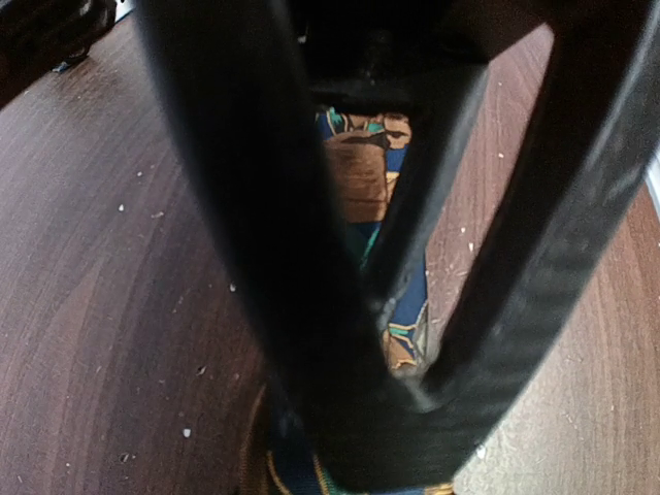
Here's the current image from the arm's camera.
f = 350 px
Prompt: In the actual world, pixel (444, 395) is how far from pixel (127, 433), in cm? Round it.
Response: Roughly 12 centimetres.

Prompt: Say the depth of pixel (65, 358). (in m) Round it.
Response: Roughly 0.11 metres.

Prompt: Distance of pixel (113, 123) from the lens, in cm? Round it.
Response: Roughly 18 centimetres.

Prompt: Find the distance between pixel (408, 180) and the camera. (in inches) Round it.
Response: Roughly 3 inches.

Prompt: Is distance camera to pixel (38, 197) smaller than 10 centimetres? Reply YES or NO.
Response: NO.

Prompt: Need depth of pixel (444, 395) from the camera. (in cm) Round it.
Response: Roughly 3 centimetres.

